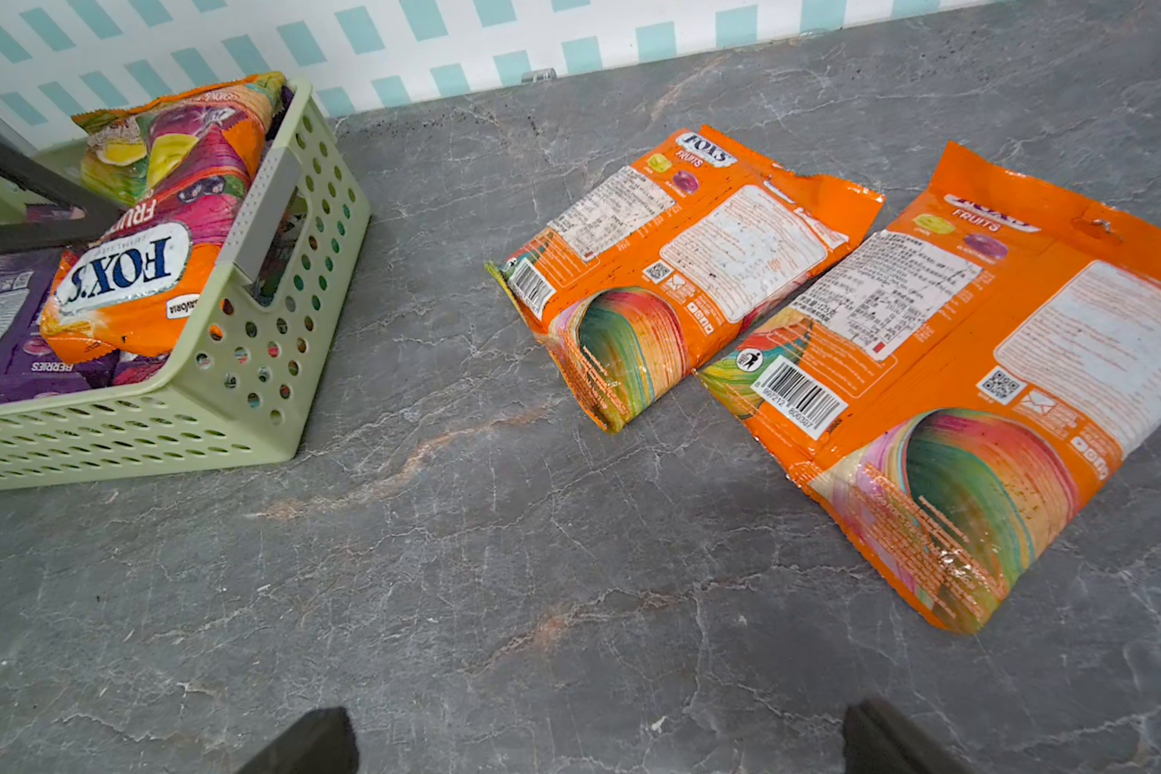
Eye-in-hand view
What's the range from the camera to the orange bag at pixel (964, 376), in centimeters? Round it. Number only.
21
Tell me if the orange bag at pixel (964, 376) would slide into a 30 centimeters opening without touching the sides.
Yep
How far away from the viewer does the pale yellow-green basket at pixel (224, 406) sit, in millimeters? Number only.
249
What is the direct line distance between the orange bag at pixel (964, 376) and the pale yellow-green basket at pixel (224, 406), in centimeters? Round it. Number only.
32
